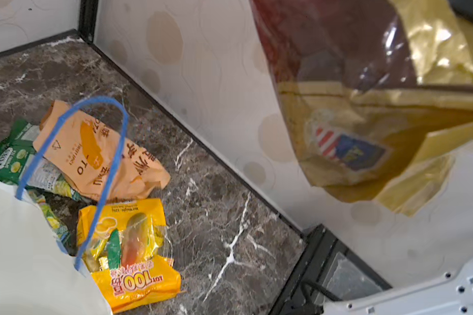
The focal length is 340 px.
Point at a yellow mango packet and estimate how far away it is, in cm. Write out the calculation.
Pixel: (136, 276)
Opposite edges: (115, 204), (141, 305)
Apparent size = sqrt((141 - 115)**2 + (305 - 204)**2) = 104 px
Physical size ~ 14.8 cm
Depth = focal length * physical size / apparent size = 340 * 14.8 / 104 = 48.4 cm
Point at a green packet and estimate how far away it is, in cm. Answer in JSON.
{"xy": [4, 162], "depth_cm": 54.9}
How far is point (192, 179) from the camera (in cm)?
70.4
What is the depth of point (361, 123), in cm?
11.3
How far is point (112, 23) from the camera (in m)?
0.832
